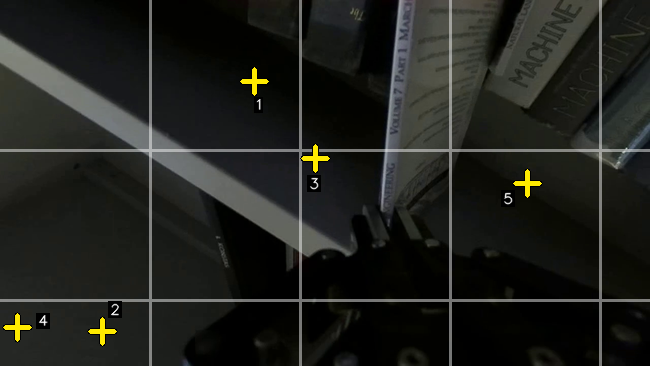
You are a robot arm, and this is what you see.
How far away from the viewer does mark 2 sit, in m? About 0.556 m.
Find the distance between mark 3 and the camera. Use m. 0.285 m, roughly.
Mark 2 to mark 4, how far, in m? It comes to 0.120 m.
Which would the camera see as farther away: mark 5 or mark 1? Mark 5 is more distant.
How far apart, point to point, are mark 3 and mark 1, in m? That's roughly 0.119 m.
